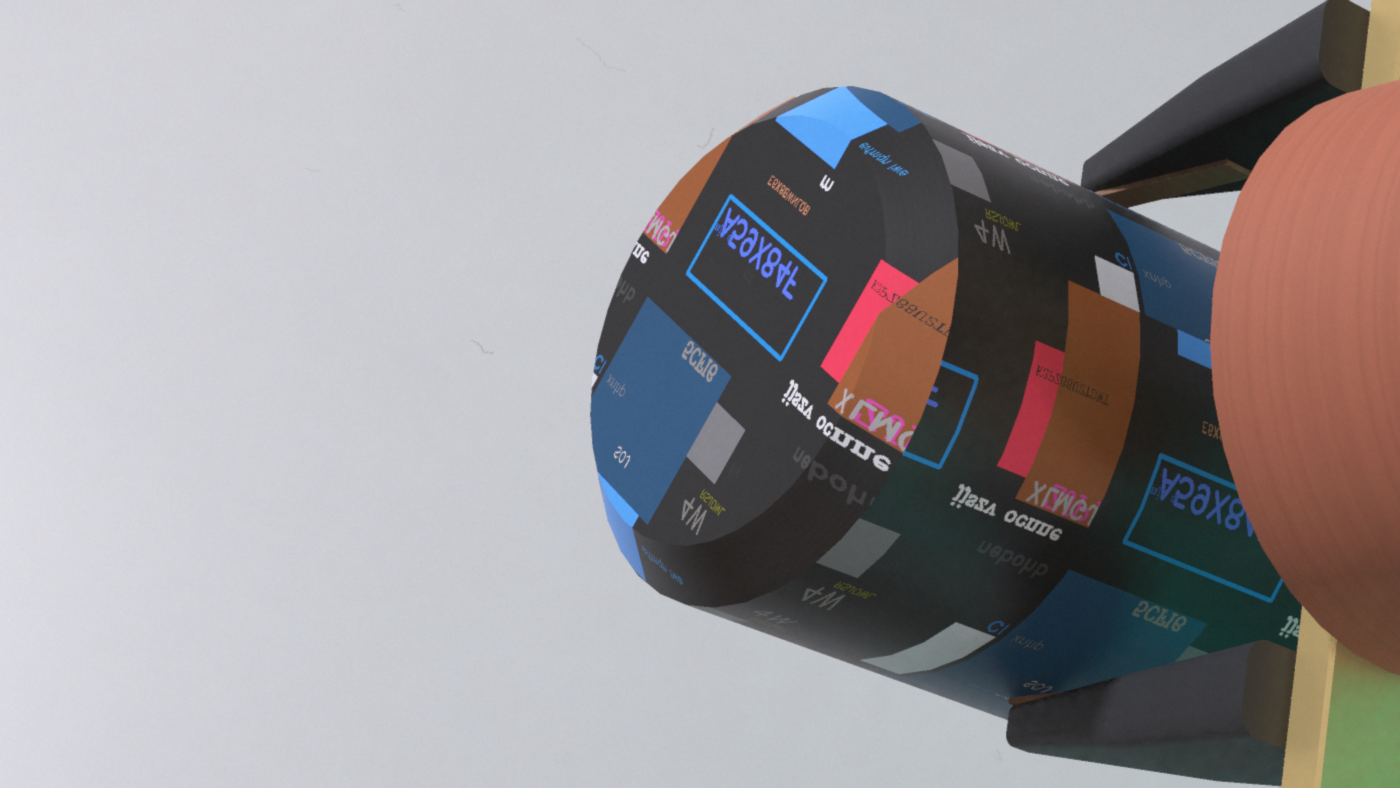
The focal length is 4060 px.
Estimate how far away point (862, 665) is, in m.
0.508
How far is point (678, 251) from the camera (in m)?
0.508
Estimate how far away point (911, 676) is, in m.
0.507
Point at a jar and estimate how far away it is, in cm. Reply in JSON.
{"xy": [925, 412], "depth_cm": 47.0}
